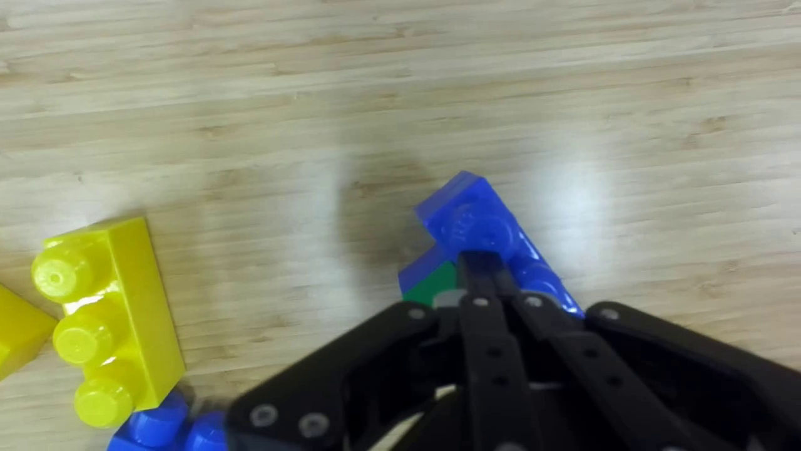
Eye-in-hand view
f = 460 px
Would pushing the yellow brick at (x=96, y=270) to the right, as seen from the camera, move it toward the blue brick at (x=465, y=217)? yes
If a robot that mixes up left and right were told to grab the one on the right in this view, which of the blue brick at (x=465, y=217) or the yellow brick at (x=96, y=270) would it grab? the yellow brick
